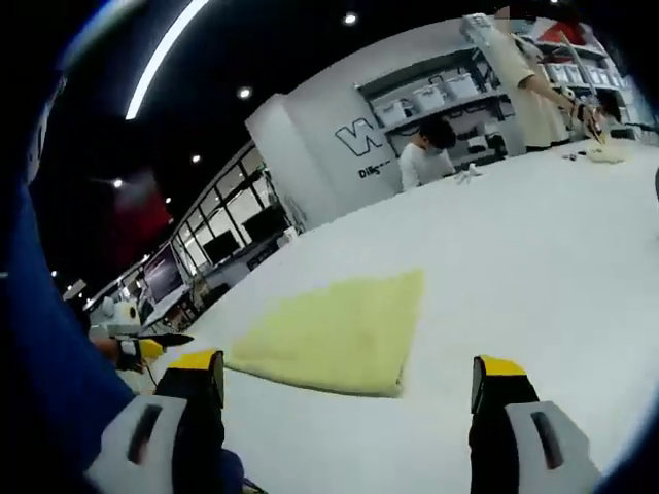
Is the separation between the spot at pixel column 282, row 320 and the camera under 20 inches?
yes
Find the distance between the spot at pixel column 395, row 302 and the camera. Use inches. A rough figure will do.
10 inches
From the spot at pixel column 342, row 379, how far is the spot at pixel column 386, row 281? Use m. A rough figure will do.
0.16 meters
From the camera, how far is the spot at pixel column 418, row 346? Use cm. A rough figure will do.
19 centimeters
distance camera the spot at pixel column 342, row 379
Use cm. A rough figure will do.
18 centimeters
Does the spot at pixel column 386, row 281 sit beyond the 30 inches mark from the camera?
no
